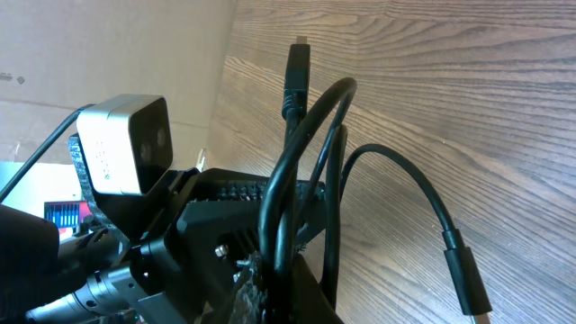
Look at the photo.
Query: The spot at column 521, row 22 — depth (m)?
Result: It's 0.272 m away.
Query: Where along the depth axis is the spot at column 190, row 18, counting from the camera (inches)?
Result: Depth: 29.1 in.
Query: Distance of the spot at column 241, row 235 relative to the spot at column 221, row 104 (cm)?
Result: Just about 72.3 cm.
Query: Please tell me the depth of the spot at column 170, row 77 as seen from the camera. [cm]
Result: I'd estimate 77.0 cm.
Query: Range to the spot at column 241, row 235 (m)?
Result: It's about 0.152 m away.
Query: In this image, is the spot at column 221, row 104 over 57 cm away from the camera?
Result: yes
